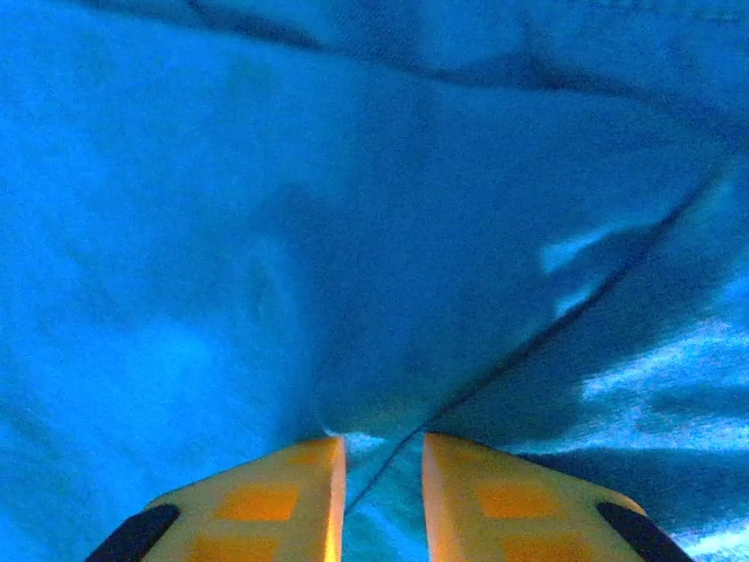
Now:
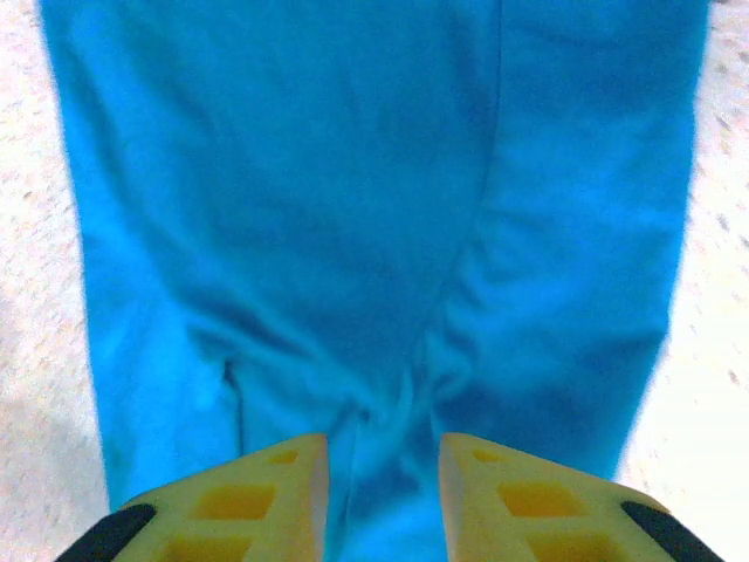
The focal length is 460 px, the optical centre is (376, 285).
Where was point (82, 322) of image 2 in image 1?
out of view
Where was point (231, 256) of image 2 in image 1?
out of view
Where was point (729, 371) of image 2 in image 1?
out of view
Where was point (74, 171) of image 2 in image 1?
out of view
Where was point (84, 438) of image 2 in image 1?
out of view
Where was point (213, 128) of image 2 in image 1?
out of view
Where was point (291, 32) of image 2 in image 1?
out of view
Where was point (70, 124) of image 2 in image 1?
out of view
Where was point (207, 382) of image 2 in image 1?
out of view
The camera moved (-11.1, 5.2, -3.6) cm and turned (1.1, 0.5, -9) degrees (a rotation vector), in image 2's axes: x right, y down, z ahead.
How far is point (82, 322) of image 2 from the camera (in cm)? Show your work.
In image 1: out of view, so can't triangulate
Depth ≈ 23.7 cm
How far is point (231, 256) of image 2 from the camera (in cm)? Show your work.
In image 1: out of view, so can't triangulate
Depth ≈ 19.5 cm
